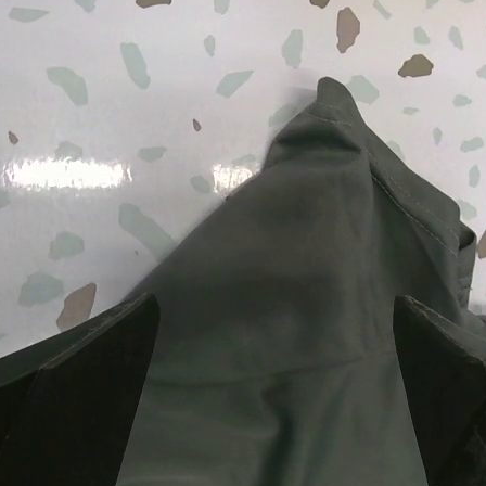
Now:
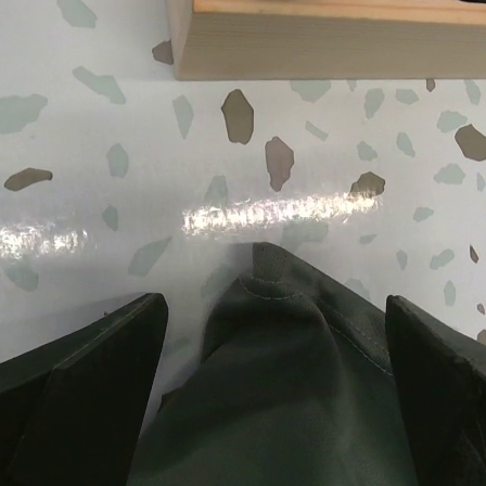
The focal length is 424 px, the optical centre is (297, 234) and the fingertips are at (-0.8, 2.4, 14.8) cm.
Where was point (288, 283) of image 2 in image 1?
[342, 115]
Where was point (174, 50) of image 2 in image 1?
out of view
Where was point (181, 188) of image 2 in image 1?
[267, 33]
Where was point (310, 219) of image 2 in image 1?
[365, 82]
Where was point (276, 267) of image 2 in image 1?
[335, 96]
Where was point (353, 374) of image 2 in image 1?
[381, 217]
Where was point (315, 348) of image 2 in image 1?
[354, 177]
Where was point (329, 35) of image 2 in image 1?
out of view
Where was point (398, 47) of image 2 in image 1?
out of view
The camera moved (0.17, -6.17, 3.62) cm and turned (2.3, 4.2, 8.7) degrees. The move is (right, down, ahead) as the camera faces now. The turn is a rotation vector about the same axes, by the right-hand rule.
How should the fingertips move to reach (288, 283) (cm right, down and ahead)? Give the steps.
In image 1: (342, 115)
Lens distortion: small
Without the rotation = (342, 115) rotated by (-2.3, -4.2, -8.7) degrees = (294, 130)
Disparity in y = 130 - 283 = -153 px
Pixels from centre = 130 - 234 = -104 px
Depth = (focal length × move down - pixels from centre × move ahead) / disparity = (424 × (-6.17) - (-104) × 3.62) / (-153) = (-2616.08 - (-376.48)) / (-153) = -2239.6 / (-153) = 14.6 cm
Right of the camera = (x - centre x) × depth / focal length = (288 - 297) × 14.6 / 424 = -0.3 cm
Down from the camera = (y - centre y) × depth / focal length = (283 - 234) × 14.6 / 424 = 1.7 cm
Offset = (right, down, depth) - fingertips = (-0.3, 1.7, 14.6) - (-0.8, 2.4, 14.8) = (0.5, -0.7, -0.2) cm
Between the fingers? yes
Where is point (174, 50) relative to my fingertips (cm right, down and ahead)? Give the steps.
In image 1: out of view, so can't triangulate
Estimated depth ≈ 14.7 cm
Right of the camera = (x - centre x) × depth / focal length = (174 - 297) × 14.7 / 424 = -4.3 cm
Down from the camera = (y - centre y) × depth / focal length = (50 - 234) × 14.7 / 424 = -6.4 cm
Offset = (right, down, depth) - fingertips = (-4.3, -6.4, 14.7) - (-0.8, 2.4, 14.8) = (-3.5, -8.8, -0.1) cm
Between the fingers? no
